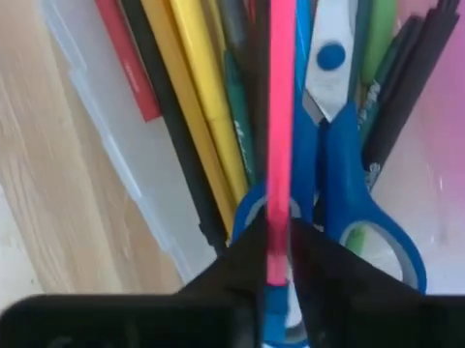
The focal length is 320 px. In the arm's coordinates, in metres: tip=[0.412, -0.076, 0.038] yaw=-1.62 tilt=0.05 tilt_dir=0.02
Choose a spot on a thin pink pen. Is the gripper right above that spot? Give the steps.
Thin pink pen: pixel (279, 126)
Going straight down, the gripper lands at: (270, 186)
Gap right in the picture ~ -0.001 m
Gap up in the picture ~ 0.036 m
Picture right, in the arm's axes = (cos(yaw), sin(yaw)) = (cos(-1.62), sin(-1.62)) = (-0.049, -0.999)
Picture up, in the arm's axes = (-sin(yaw), cos(yaw)) = (0.999, -0.049)
Move = gap right * picture right + gap up * picture up = -0.001 * (-0.049, -0.999) + 0.036 * (0.999, -0.049) = (0.036, -0.001) m
Goal = tip + move = (0.412, -0.076) + (0.036, -0.001) = (0.448, -0.077) m
Distance to move = sqrt(0.036**2 + (-0.001)**2) = 0.036 m
Lined up (within 0.02 m)? 0.036 >= 0.02, so no
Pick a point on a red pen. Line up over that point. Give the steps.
Red pen: pixel (128, 58)
Going straight down, the gripper lands at: (270, 186)
Gap right in the picture ~ -0.060 m
Gap up in the picture ~ 0.058 m
Picture right, in the arm's axes = (cos(yaw), sin(yaw)) = (cos(-1.62), sin(-1.62)) = (-0.049, -0.999)
Picture up, in the arm's axes = (-sin(yaw), cos(yaw)) = (0.999, -0.049)
Move = gap right * picture right + gap up * picture up = -0.060 * (-0.049, -0.999) + 0.058 * (0.999, -0.049) = (0.061, 0.057) m
Goal = tip + move = (0.412, -0.076) + (0.061, 0.057) = (0.473, -0.019) m
Distance to move = sqrt(0.061**2 + 0.057**2) = 0.083 m
Lined up before moving (within 0.02 m)? 0.083 >= 0.02, so no
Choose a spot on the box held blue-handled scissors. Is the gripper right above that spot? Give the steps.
Box held blue-handled scissors: pixel (345, 184)
Going straight down, the gripper lands at: (270, 186)
Gap right in the picture ~ 0.025 m
Gap up in the picture ~ 0.012 m
Picture right, in the arm's axes = (cos(yaw), sin(yaw)) = (cos(-1.62), sin(-1.62)) = (-0.049, -0.999)
Picture up, in the arm's axes = (-sin(yaw), cos(yaw)) = (0.999, -0.049)
Move = gap right * picture right + gap up * picture up = 0.025 * (-0.049, -0.999) + 0.012 * (0.999, -0.049) = (0.011, -0.026) m
Goal = tip + move = (0.412, -0.076) + (0.011, -0.026) = (0.423, -0.102) m
Distance to move = sqrt(0.011**2 + (-0.026)**2) = 0.028 m
Lined up (within 0.02 m)? 0.028 >= 0.02, so no
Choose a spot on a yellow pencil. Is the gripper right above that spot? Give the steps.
Yellow pencil: pixel (201, 97)
Going straight down, the gripper lands at: (270, 186)
Gap right in the picture ~ -0.029 m
Gap up in the picture ~ 0.043 m
Picture right, in the arm's axes = (cos(yaw), sin(yaw)) = (cos(-1.62), sin(-1.62)) = (-0.049, -0.999)
Picture up, in the arm's axes = (-sin(yaw), cos(yaw)) = (0.999, -0.049)
Move = gap right * picture right + gap up * picture up = -0.029 * (-0.049, -0.999) + 0.043 * (0.999, -0.049) = (0.044, 0.027) m
Goal = tip + move = (0.412, -0.076) + (0.044, 0.027) = (0.456, -0.049) m
Distance to move = sqrt(0.044**2 + 0.027**2) = 0.052 m
Lined up (within 0.02 m)? 0.052 >= 0.02, so no
